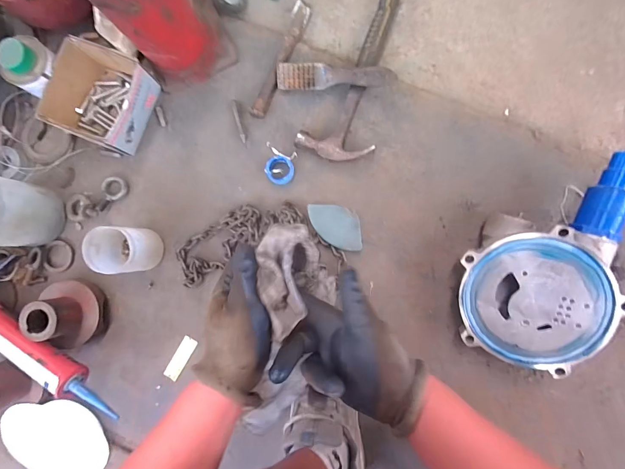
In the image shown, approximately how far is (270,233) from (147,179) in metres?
0.400

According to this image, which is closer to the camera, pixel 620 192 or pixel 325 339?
pixel 325 339

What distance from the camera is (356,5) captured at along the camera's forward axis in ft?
2.018

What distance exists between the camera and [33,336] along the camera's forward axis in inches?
21.19

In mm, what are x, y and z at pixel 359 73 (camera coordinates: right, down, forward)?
(79, -268, 551)

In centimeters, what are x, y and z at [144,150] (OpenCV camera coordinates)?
(-31.7, -15.9, 62.6)

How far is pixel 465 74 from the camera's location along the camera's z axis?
59.7cm

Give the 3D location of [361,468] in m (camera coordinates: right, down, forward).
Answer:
(0.078, 0.370, 0.523)

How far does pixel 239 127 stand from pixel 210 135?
0.055 m

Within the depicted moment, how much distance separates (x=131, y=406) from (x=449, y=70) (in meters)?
0.836

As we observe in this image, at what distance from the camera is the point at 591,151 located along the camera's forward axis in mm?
567

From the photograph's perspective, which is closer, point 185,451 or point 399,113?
point 185,451

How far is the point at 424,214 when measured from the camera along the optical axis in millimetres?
575

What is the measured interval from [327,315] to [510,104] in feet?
1.691

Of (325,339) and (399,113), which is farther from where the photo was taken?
(399,113)

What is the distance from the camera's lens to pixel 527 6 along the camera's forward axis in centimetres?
60.0

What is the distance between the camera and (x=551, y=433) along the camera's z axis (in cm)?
54.6

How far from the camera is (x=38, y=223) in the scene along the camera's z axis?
1.920ft

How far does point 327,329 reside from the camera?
348mm

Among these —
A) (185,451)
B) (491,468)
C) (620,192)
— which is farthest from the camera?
(620,192)

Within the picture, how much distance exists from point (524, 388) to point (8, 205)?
0.890 m

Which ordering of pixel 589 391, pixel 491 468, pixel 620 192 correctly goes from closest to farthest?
pixel 491 468
pixel 620 192
pixel 589 391

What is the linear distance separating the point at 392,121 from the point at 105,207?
21.65 inches
